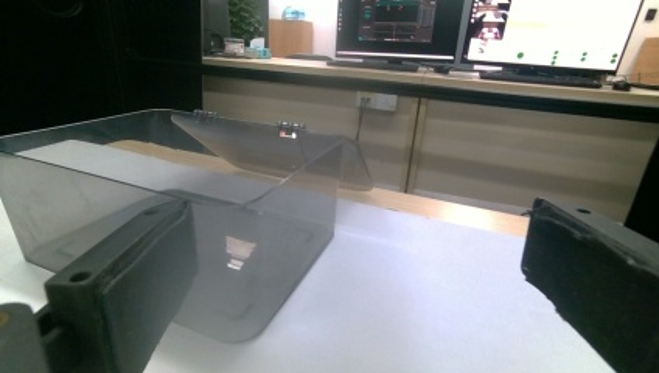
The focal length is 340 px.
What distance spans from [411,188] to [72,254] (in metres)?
1.42

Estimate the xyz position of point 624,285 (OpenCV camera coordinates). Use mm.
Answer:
(55, 19, 62)

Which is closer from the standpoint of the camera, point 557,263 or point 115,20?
point 557,263

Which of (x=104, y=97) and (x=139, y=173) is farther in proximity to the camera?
(x=104, y=97)

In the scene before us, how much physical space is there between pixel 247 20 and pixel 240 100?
2.89 m

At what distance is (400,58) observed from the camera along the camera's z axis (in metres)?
1.67

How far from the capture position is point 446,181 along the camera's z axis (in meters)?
1.49

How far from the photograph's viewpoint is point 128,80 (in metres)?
1.38

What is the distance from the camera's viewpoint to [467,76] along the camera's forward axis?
142.1 cm

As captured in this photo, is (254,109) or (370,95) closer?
(370,95)

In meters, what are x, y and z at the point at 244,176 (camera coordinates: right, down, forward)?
(-0.093, -0.010, 0.375)

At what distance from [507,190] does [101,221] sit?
1497 millimetres

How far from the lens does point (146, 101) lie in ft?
4.64

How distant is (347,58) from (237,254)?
174.6cm

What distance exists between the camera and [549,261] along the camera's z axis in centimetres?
8.0

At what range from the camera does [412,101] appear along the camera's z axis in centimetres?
139.2

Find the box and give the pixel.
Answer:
(157, 187)

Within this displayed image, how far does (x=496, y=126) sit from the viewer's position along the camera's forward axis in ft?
4.38
